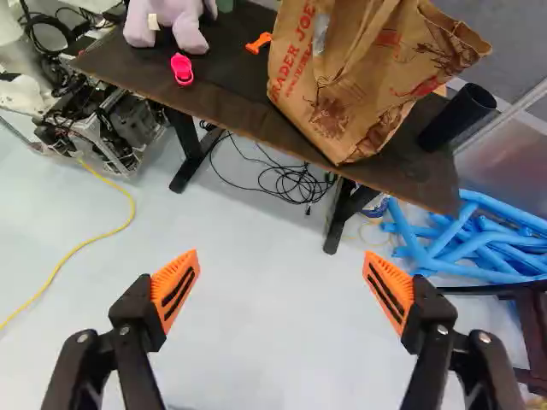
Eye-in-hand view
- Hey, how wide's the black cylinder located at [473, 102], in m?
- approximately 0.075 meters
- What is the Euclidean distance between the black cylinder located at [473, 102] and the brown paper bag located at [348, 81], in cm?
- approximately 30.2 centimeters
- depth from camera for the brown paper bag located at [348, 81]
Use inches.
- approximately 15.9 inches
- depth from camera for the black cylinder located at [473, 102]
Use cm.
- approximately 44.6 centimeters
